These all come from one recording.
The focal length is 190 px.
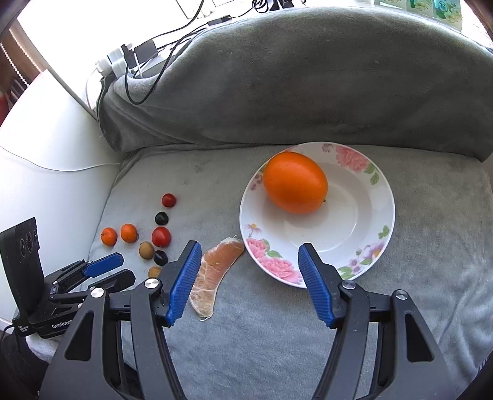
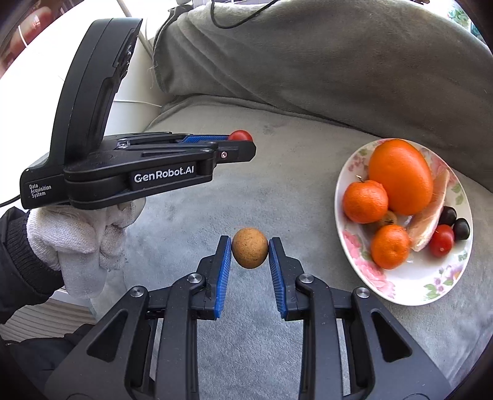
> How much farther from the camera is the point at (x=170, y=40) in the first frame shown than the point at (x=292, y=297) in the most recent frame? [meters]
0.214 meters
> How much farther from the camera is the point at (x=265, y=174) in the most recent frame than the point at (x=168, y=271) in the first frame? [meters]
0.146 meters
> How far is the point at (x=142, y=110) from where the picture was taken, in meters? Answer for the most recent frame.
0.368 meters
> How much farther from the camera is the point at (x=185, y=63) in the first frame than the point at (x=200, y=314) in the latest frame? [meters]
0.115 meters
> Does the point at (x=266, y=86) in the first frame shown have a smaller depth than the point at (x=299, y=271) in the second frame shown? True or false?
false
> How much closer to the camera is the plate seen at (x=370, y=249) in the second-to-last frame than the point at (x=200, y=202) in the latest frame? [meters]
0.076 meters
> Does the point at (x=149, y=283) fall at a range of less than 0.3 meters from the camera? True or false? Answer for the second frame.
true
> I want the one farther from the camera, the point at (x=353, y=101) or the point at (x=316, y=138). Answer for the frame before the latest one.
the point at (x=316, y=138)
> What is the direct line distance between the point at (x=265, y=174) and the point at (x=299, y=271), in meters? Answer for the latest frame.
0.158 meters
